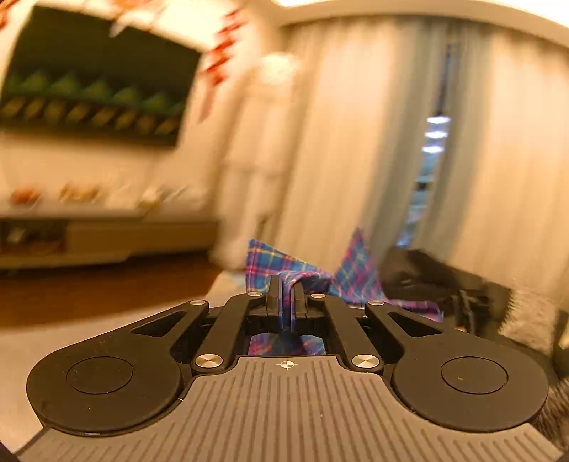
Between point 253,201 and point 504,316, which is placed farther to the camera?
point 253,201

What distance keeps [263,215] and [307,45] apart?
1.716 metres

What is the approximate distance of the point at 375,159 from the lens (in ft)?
6.219

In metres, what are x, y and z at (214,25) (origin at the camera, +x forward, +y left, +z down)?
(1.677, 0.665, -1.693)

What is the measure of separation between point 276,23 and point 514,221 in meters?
2.758

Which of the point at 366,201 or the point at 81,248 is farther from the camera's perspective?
the point at 366,201

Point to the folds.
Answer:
(281, 267)

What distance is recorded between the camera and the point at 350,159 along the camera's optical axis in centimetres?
200.9

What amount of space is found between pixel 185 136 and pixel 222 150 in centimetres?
40.1

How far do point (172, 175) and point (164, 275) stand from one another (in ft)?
2.674

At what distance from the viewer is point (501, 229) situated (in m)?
1.431

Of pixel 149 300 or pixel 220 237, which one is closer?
pixel 149 300

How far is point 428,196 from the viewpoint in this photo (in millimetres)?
1752

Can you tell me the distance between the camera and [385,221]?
6.309 feet

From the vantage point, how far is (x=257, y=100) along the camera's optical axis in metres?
1.996

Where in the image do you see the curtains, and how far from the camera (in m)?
(356, 142), 1.972 m

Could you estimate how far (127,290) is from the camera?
138.3 cm

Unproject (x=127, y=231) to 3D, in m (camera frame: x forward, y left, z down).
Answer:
(1.495, 1.087, 0.022)

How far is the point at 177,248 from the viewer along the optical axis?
188.9 cm
